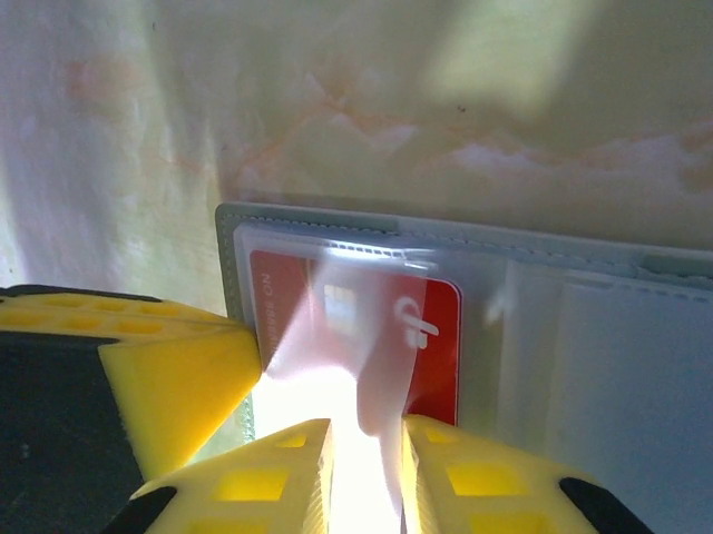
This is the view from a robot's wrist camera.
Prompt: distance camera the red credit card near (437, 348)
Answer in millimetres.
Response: 85 millimeters

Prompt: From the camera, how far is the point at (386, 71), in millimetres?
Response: 83 millimeters

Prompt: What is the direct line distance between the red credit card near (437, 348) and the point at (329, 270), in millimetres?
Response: 28 millimeters

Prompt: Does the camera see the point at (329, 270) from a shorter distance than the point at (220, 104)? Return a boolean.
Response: True

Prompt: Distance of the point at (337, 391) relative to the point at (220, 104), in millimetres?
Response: 82 millimeters

